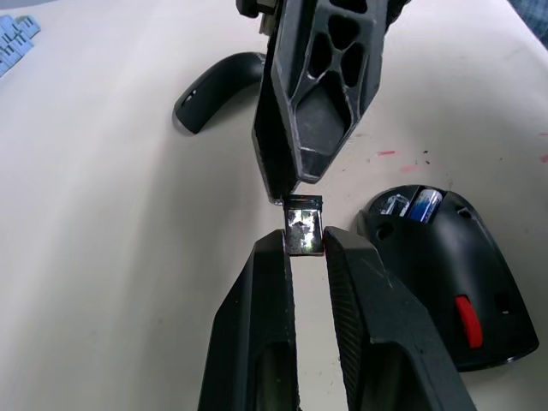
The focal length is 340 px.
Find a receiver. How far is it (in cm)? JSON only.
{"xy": [303, 224], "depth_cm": 10.1}
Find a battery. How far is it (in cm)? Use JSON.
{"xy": [420, 205], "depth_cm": 17.7}
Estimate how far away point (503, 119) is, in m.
0.228
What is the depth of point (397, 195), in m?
0.189
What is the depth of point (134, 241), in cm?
24.1
